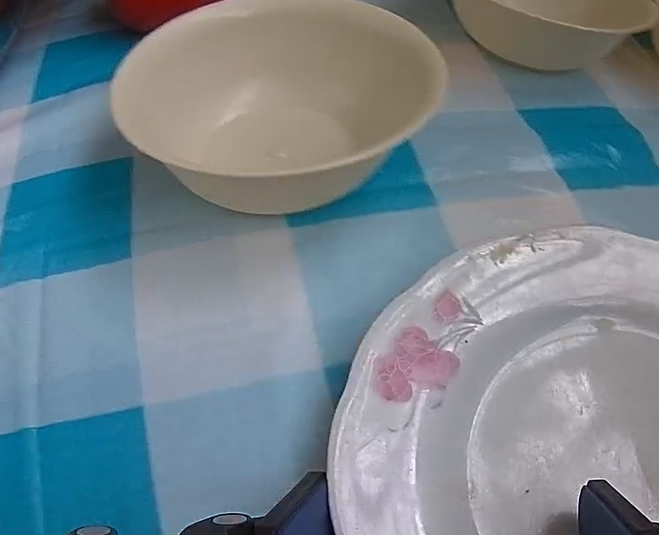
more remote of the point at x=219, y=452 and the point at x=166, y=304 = point at x=166, y=304
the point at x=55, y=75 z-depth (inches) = 11.4
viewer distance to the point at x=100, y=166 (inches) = 9.6
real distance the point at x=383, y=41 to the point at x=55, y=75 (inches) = 6.7
